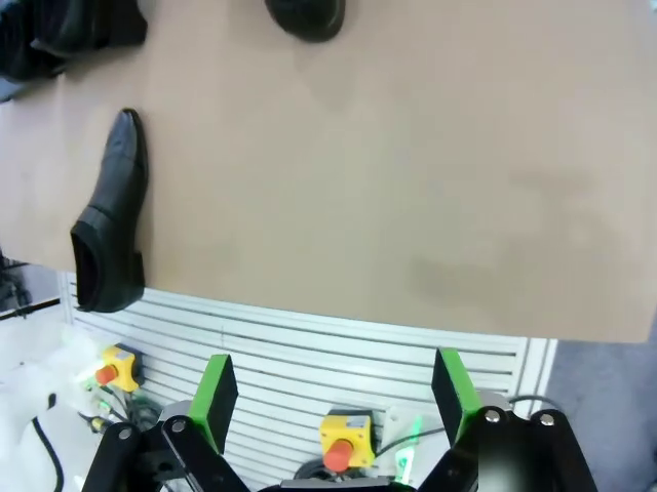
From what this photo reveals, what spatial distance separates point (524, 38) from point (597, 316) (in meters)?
0.295

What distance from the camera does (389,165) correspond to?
1.180 feet

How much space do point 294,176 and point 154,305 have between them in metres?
0.450

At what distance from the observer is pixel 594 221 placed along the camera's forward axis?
30.2 cm

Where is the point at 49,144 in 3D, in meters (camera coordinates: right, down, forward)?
(-0.508, -0.200, 0.526)

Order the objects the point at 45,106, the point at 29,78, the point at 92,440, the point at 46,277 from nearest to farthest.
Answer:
1. the point at 29,78
2. the point at 45,106
3. the point at 92,440
4. the point at 46,277

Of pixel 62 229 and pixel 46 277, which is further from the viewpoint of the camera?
pixel 46 277

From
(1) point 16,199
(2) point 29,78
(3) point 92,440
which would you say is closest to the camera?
(2) point 29,78

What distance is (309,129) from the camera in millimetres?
378

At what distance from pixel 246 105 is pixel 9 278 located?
10.123 feet

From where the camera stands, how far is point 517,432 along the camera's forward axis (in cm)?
9.0

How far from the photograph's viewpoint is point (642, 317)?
29.5 cm

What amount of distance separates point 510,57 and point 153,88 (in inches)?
17.26

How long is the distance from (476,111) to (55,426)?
1238 mm

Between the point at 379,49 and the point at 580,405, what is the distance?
4.794ft

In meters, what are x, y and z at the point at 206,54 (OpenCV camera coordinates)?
(-0.151, -0.247, 0.402)

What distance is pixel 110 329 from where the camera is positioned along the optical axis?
28.76 inches

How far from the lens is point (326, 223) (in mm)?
389

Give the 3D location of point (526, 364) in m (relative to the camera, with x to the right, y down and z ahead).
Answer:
(0.287, 0.161, 0.472)

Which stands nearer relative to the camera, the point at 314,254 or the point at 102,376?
the point at 314,254

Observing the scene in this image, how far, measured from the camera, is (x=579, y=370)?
1.121 meters

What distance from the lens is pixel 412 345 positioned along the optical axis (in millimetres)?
521

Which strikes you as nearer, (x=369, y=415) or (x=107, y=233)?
(x=107, y=233)
